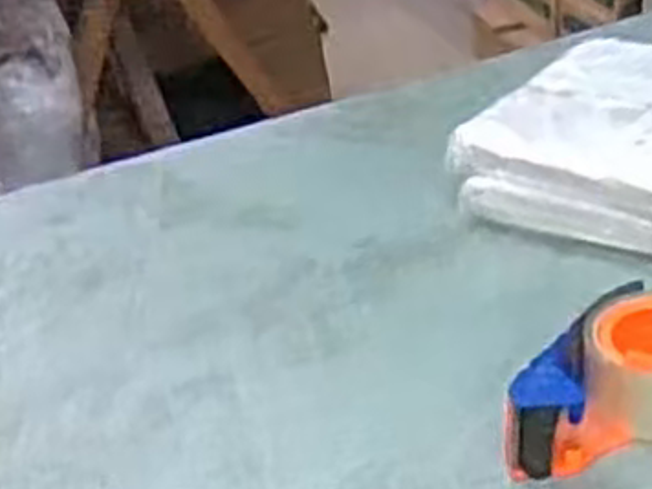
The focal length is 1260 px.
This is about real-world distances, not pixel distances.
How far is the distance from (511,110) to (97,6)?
136.2cm

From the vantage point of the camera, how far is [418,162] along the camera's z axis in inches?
42.65

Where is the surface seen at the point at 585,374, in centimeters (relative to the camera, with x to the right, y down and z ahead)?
(16.0, 8.0, 76.9)

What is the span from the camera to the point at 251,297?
96.5 centimetres

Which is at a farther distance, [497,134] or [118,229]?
[118,229]

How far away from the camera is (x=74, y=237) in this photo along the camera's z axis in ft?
3.597

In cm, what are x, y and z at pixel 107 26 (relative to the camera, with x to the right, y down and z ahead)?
(-37.9, -37.9, 228.0)

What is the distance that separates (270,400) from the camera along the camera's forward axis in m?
0.850

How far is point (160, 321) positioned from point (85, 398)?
0.097 metres

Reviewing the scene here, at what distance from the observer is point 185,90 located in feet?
8.573

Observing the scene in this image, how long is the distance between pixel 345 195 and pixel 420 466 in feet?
1.166

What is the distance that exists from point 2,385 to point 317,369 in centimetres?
22.1

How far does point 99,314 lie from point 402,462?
31.0 centimetres

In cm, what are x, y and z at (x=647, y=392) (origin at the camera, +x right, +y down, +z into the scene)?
(19.5, 9.0, 75.0)

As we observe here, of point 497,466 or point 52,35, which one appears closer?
point 497,466

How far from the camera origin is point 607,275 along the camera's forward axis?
2.931ft

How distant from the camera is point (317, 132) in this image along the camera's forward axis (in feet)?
3.894

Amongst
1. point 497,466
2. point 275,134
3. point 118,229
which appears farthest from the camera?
point 275,134

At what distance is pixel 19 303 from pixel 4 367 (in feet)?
0.287

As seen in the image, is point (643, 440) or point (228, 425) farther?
point (228, 425)

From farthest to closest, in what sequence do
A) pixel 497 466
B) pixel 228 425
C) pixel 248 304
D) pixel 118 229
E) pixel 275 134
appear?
pixel 275 134 → pixel 118 229 → pixel 248 304 → pixel 228 425 → pixel 497 466

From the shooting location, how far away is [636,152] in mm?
933

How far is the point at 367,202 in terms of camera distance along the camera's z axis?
1051 millimetres
